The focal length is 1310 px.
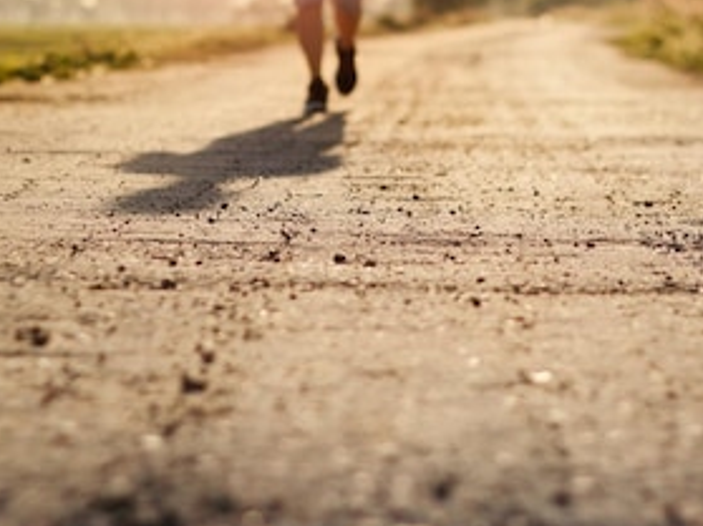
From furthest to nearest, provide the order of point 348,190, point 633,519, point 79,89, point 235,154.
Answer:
1. point 79,89
2. point 235,154
3. point 348,190
4. point 633,519

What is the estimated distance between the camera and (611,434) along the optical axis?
5.17 feet

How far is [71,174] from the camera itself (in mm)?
4074

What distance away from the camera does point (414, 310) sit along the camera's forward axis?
2250 mm

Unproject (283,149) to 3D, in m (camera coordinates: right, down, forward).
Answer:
(-0.25, -0.43, 4.93)

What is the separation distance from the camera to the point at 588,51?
17.9 m

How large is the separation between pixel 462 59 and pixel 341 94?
273 inches

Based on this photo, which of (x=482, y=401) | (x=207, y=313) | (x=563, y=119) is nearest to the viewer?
(x=482, y=401)

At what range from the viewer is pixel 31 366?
188cm

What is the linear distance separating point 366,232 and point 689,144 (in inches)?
101

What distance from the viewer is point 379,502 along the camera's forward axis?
1.37 metres

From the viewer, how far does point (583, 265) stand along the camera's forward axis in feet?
8.75

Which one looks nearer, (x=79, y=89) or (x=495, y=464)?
(x=495, y=464)

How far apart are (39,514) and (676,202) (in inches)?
102

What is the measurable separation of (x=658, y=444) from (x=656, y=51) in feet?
53.8

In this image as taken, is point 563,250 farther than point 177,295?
Yes

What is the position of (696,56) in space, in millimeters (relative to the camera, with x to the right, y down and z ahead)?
(3784, -2262, 14074)

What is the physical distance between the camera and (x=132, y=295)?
2.35m

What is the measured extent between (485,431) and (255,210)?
6.20 ft

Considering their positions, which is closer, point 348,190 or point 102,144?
point 348,190

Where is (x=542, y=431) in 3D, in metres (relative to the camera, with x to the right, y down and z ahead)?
(0.23, 0.20, 1.59)

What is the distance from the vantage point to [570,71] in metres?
11.5

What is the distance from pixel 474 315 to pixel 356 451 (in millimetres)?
733
